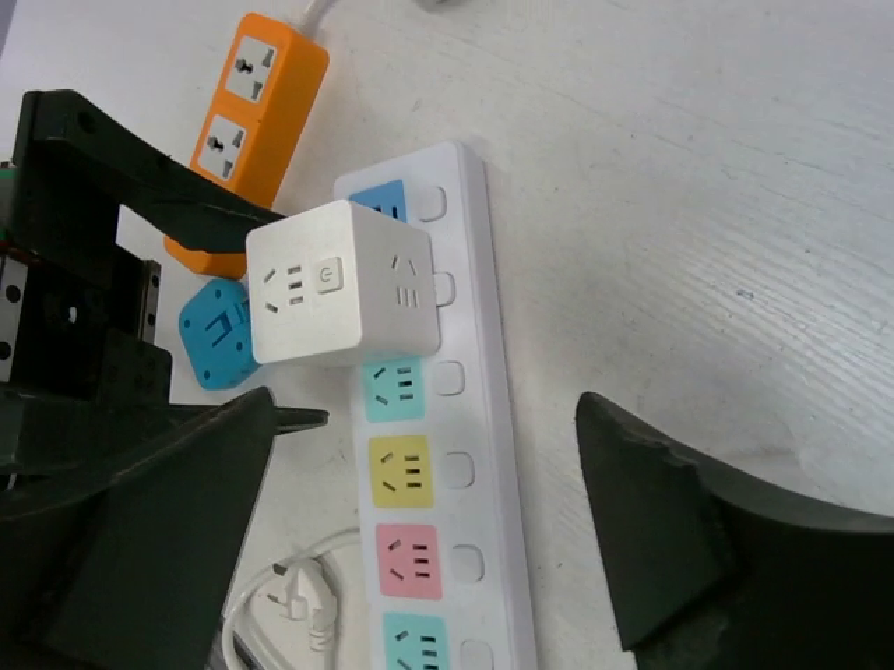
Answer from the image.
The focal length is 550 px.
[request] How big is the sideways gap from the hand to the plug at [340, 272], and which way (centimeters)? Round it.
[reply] Left by 4 centimeters.
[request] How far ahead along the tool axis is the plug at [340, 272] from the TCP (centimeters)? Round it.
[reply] 7 centimeters.
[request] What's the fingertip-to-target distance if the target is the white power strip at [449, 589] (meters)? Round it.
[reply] 0.14 meters.
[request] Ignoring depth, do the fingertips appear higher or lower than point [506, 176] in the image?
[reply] Lower.
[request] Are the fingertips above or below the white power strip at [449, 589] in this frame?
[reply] Above.
